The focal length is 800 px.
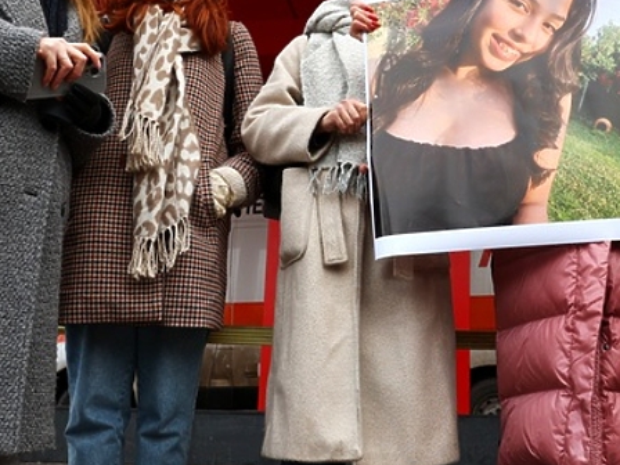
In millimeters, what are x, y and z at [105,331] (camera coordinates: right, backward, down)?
(-445, -1892, 224)

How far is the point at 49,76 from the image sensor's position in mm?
1588

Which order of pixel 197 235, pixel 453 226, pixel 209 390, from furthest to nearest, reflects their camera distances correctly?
pixel 209 390
pixel 197 235
pixel 453 226

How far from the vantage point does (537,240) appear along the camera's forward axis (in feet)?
5.02

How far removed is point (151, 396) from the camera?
6.18 feet

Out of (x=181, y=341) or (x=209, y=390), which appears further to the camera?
(x=209, y=390)

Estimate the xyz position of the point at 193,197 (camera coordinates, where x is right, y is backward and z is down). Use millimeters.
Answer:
(-254, -1894, -79)

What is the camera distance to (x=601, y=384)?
1.42 meters

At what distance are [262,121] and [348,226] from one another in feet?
1.06

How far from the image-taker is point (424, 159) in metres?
1.66

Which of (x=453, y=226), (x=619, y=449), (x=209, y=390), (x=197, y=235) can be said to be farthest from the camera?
(x=209, y=390)

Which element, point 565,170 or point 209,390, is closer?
point 565,170

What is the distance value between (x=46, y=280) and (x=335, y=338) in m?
0.59

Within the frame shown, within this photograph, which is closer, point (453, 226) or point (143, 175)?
point (453, 226)

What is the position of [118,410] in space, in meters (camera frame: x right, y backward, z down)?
(-0.42, -1.89, 0.40)

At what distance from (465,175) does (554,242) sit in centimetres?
24

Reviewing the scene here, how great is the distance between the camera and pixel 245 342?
242 centimetres

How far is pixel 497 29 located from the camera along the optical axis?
5.52 ft

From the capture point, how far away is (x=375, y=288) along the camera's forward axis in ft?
5.67

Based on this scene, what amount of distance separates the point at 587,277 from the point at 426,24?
0.66 m

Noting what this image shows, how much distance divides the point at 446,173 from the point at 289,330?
0.47m

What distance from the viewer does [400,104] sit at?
67.6 inches

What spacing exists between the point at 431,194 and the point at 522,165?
197 mm
